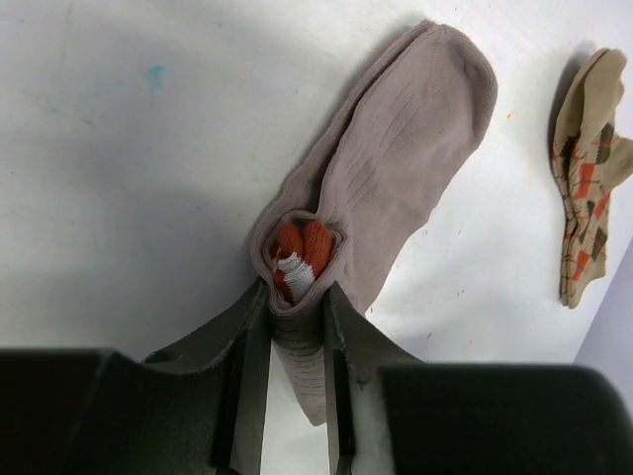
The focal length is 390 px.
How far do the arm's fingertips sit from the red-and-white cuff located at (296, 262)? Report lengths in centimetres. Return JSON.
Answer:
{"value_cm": 1.9}
